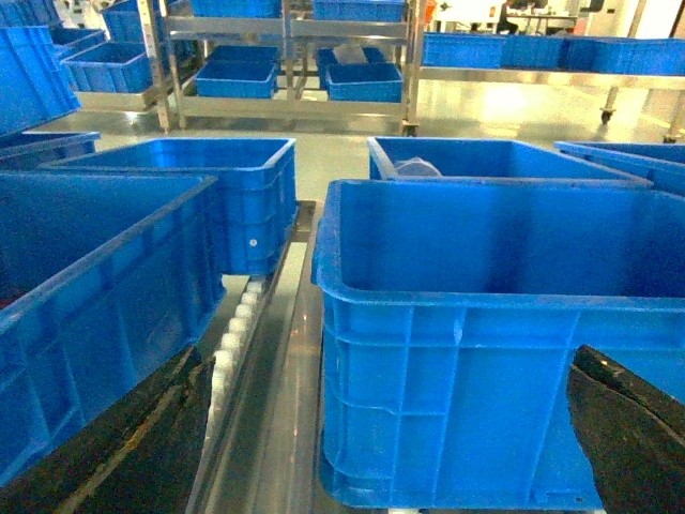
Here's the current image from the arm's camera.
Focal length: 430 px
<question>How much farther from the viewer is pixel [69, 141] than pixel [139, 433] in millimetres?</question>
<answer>789 mm</answer>
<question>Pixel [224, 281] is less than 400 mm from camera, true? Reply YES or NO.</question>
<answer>NO</answer>
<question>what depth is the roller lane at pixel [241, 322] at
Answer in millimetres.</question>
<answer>544 mm</answer>
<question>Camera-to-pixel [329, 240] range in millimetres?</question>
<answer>316 mm</answer>
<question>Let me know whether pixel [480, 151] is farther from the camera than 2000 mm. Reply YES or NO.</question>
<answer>NO</answer>
